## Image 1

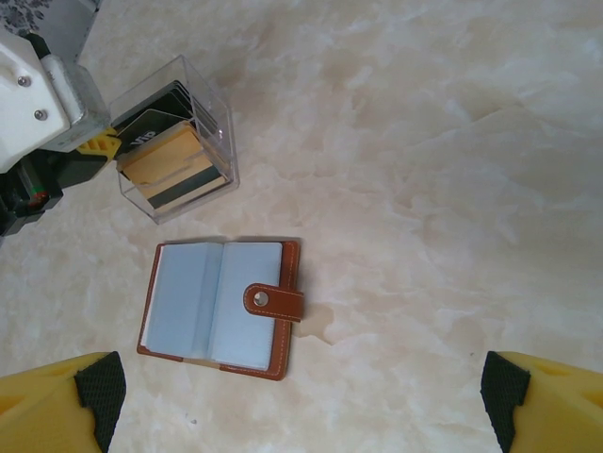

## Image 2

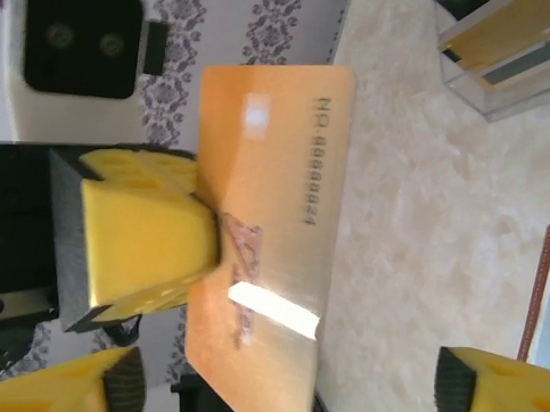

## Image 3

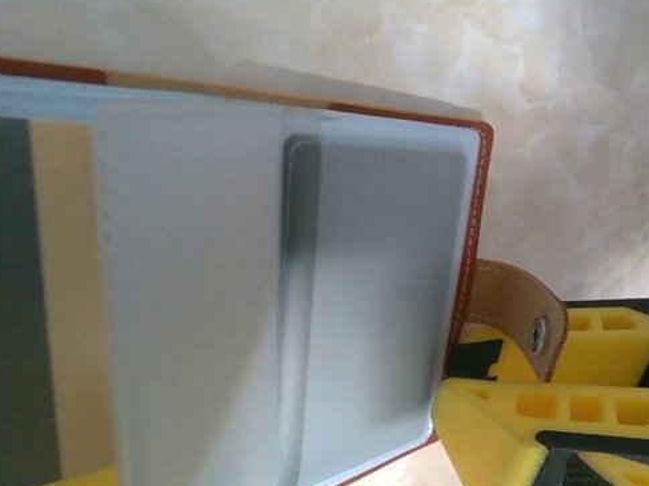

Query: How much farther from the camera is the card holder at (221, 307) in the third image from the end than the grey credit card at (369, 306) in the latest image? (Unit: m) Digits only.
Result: 0.169
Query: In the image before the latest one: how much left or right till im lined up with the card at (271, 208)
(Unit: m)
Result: 0.004 left
